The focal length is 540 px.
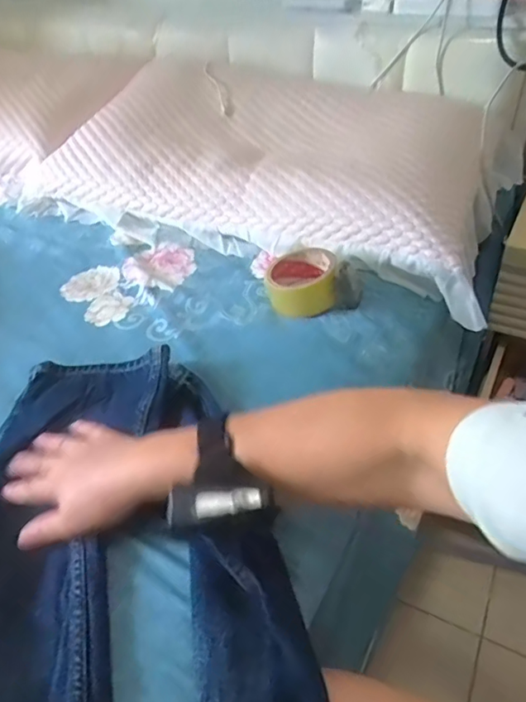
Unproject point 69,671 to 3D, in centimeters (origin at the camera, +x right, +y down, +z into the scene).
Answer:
(-13.5, 22.3, 37.5)

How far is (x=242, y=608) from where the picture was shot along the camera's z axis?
0.40 metres

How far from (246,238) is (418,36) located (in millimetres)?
499

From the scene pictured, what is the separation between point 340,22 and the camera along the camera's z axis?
3.251 feet

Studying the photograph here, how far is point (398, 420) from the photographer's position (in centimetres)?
33.2

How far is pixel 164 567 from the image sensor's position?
0.45 m

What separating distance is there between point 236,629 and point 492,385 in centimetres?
69.3

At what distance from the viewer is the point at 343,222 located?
0.71 metres

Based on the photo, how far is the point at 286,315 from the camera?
2.254 ft

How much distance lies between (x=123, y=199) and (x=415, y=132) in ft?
1.49

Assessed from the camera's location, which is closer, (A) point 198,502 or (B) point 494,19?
(A) point 198,502

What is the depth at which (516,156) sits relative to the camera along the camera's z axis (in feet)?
2.98

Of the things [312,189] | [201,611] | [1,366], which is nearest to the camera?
[201,611]

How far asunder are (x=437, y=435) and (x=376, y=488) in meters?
0.06

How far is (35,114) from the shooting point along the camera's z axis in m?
0.97

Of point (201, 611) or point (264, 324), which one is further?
point (264, 324)

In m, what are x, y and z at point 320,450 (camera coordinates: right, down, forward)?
(0.038, 0.065, 0.352)

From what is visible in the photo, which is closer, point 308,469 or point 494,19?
point 308,469

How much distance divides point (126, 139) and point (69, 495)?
0.65 metres

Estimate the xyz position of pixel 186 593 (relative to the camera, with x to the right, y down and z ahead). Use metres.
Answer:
(-0.061, 0.193, 0.431)

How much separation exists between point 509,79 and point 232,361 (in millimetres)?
604

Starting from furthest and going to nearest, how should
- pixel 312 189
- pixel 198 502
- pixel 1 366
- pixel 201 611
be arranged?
pixel 312 189 > pixel 1 366 > pixel 201 611 > pixel 198 502

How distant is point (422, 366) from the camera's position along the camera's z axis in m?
0.63
